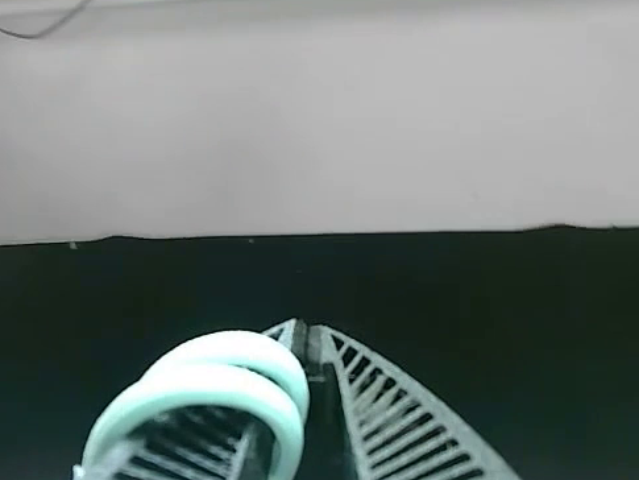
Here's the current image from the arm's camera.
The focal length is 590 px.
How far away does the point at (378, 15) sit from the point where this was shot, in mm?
322 millimetres
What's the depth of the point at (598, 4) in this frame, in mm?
309 millimetres
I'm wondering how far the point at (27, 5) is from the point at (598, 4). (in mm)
310 millimetres
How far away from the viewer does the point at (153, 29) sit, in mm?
339 millimetres
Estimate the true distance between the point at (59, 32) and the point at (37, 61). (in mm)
25 millimetres
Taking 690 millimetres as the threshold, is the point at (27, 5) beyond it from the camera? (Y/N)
N
